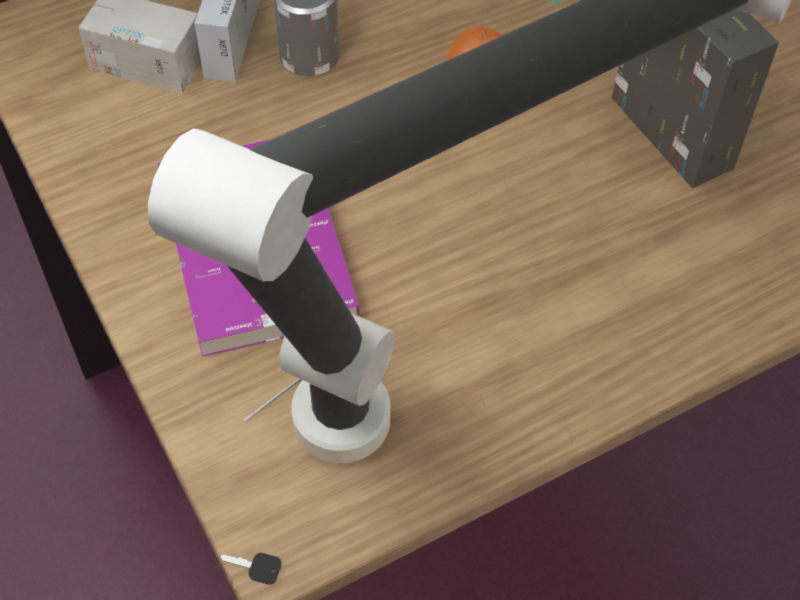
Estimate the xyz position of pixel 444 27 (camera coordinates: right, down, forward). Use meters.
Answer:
(0.056, -0.344, 1.580)

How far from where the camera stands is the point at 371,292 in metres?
1.35

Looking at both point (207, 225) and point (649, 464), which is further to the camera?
point (649, 464)

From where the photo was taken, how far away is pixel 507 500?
4.072ft

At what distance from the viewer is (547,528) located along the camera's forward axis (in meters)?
2.16

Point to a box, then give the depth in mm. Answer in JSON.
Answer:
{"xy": [142, 42], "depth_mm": 1462}

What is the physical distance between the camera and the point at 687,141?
140.4cm

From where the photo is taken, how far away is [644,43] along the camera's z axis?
0.94m

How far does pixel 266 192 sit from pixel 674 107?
75.7 cm

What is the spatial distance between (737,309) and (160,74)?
2.366ft

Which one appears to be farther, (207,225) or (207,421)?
(207,421)

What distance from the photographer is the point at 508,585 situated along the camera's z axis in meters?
2.10

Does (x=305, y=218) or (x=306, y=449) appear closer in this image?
(x=305, y=218)

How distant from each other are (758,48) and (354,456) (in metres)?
0.58

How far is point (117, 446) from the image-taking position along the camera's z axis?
7.342 ft

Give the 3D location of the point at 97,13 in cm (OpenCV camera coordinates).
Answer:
(-35.9, -34.0, 148.8)

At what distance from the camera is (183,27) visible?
147.6cm

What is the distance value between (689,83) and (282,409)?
55.9cm
